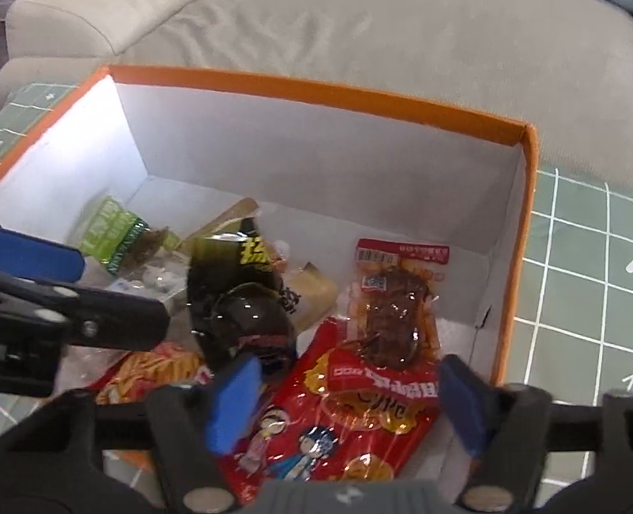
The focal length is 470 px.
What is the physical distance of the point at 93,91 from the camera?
295mm

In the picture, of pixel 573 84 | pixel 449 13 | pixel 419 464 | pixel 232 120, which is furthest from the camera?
pixel 449 13

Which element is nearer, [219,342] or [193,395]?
[193,395]

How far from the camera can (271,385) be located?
0.790 ft

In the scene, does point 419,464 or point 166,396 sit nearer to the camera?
point 166,396

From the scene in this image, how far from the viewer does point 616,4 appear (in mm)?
572

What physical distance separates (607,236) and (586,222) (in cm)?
2.0

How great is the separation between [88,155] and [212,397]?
0.28 m

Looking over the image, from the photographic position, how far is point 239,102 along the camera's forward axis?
284mm

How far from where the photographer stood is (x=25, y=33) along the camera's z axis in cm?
62.4

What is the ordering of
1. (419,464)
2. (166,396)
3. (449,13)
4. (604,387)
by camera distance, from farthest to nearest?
(449,13) > (604,387) > (419,464) > (166,396)

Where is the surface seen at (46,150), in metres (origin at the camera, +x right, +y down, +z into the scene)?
(-0.179, -0.069, 0.272)

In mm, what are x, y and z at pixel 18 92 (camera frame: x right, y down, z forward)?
(-421, -225, 543)

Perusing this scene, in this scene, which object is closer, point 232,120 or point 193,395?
point 193,395

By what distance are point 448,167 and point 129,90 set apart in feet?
0.75

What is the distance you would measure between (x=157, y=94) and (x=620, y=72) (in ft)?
1.64

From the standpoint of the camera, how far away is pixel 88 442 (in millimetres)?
68

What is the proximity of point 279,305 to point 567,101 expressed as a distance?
371mm

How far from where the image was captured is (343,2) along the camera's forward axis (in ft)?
1.85

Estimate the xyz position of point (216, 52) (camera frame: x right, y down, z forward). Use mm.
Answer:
(-122, -241, 522)

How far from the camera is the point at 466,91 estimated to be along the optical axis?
1.423ft

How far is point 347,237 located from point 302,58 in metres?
0.27

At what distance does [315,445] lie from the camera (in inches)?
8.43
